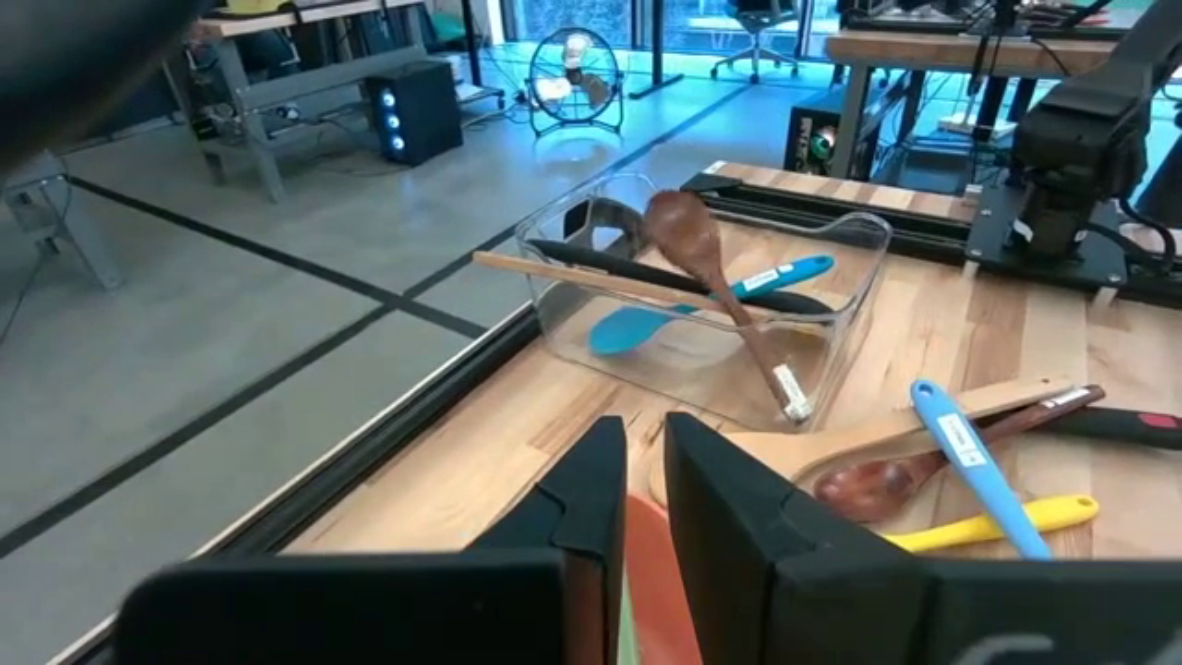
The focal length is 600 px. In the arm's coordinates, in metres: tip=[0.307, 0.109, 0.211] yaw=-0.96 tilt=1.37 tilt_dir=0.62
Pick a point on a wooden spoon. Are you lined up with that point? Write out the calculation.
Wooden spoon: pixel (687, 235)
Spot straight below the gripper: below the picture
Error right in the picture ~ 0.057 m
Error up in the picture ~ 0.345 m
Picture right, in the arm's axes = (cos(yaw), sin(yaw)) = (cos(-0.96), sin(-0.96)) = (0.574, -0.819)
Picture up, in the arm's axes = (-sin(yaw), cos(yaw)) = (0.819, 0.574)
Move = error right * picture right + error up * picture up = 0.057 * (0.574, -0.819) + 0.345 * (0.819, 0.574) = (0.315, 0.151) m
Target = tip + move = (0.307, 0.109) + (0.315, 0.151) = (0.622, 0.260) m
Length of the move = sqrt(0.315**2 + 0.151**2) = 0.349 m
Lined up (within 0.02 m)? 0.349 >= 0.02, so no
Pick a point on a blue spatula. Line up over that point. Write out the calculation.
Blue spatula: pixel (636, 327)
Spot straight below the gripper: below the picture
Error right in the picture ~ 0.016 m
Error up in the picture ~ 0.327 m
Picture right, in the arm's axes = (cos(yaw), sin(yaw)) = (cos(-0.96), sin(-0.96)) = (0.574, -0.819)
Picture up, in the arm's axes = (-sin(yaw), cos(yaw)) = (0.819, 0.574)
Move = error right * picture right + error up * picture up = 0.016 * (0.574, -0.819) + 0.327 * (0.819, 0.574) = (0.277, 0.175) m
Target = tip + move = (0.307, 0.109) + (0.277, 0.175) = (0.584, 0.284) m
Length of the move = sqrt(0.277**2 + 0.175**2) = 0.328 m
Already lined up (within 0.02 m)? 0.328 >= 0.02, so no
